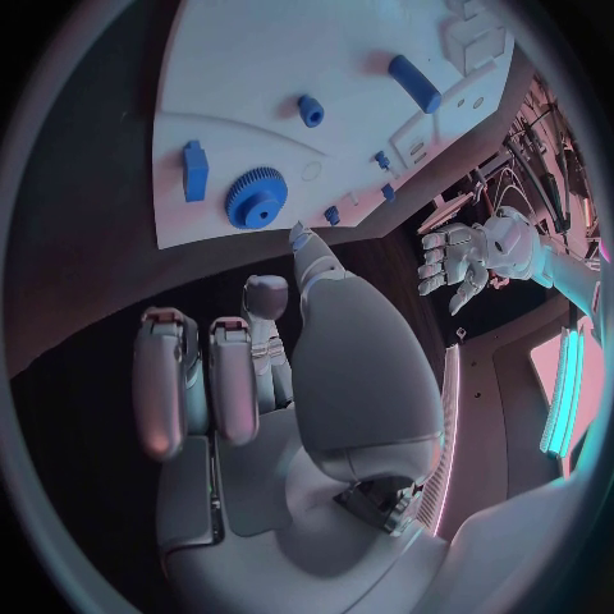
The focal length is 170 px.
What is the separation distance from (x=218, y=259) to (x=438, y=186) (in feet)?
2.060

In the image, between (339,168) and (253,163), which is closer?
(253,163)

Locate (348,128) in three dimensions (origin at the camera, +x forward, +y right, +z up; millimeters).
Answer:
(118, 41, 128)

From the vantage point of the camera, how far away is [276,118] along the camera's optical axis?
3.23 inches

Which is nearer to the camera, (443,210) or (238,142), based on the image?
(238,142)

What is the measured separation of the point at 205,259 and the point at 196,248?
0.026 meters

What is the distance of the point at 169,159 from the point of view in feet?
0.236

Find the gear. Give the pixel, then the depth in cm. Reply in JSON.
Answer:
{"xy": [256, 197], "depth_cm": 13.1}

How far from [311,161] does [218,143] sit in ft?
0.305

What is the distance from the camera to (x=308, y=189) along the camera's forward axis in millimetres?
185

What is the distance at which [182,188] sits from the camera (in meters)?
0.097

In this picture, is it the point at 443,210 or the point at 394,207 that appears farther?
the point at 443,210

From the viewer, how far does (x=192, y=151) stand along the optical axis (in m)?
0.071

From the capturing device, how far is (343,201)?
248 millimetres

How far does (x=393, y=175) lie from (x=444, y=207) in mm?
1559

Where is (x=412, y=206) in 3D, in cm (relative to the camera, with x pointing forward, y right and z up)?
(48.9, 38.2, 28.3)

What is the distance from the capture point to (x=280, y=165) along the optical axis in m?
0.132

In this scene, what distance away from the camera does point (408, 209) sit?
493 mm
